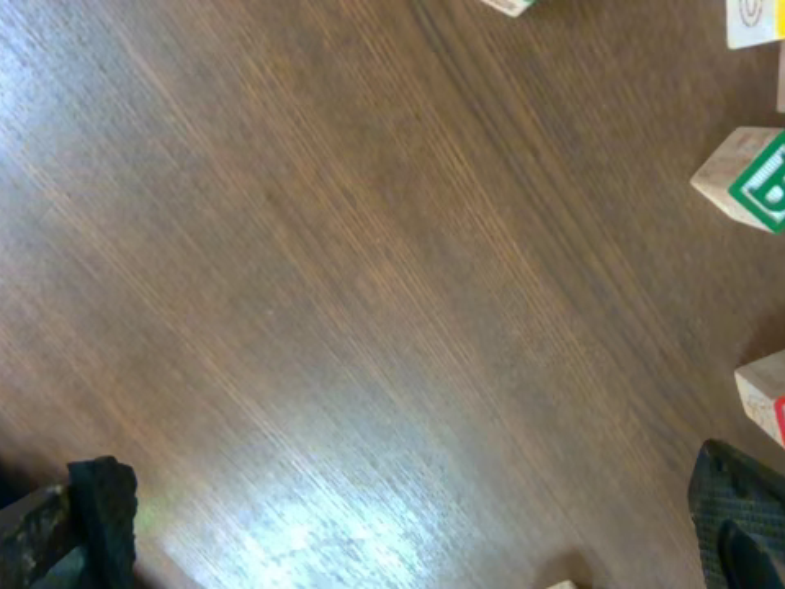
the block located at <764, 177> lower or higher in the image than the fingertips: Higher.
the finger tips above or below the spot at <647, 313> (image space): Below.
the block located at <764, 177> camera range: 208 mm.
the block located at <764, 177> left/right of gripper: Right.
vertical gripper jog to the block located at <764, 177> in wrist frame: 23 mm up.
